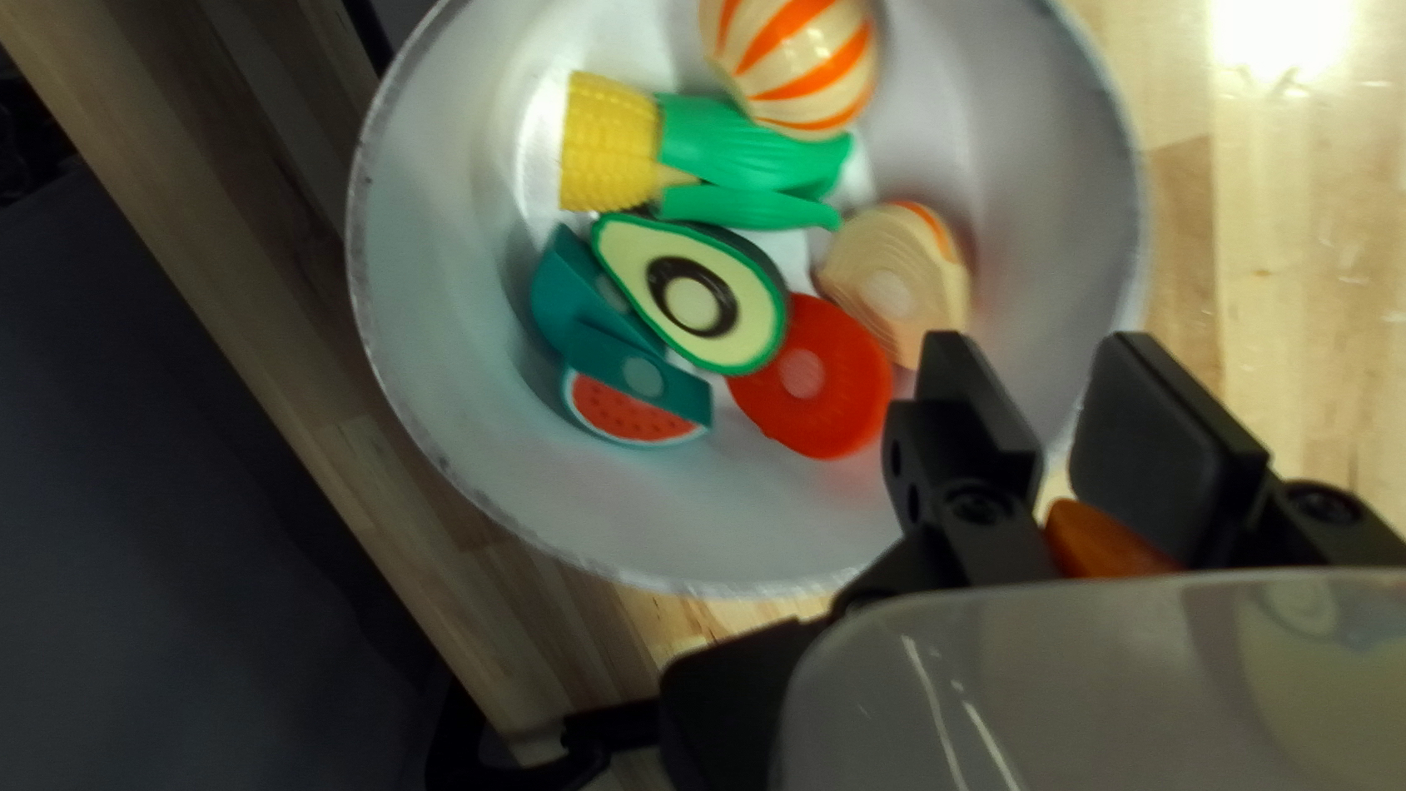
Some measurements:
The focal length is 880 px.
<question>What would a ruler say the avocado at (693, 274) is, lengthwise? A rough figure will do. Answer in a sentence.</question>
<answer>At full length, the avocado at (693, 274) measures close to 6 centimeters.</answer>
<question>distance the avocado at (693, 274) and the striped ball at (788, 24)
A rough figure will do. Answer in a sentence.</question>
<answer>As the crow flies, the avocado at (693, 274) to the striped ball at (788, 24) is 8 centimeters.</answer>
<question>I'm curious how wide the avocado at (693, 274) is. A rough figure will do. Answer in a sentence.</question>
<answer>A gripper closing on the avocado at (693, 274) needs an opening of about 4 centimeters.</answer>
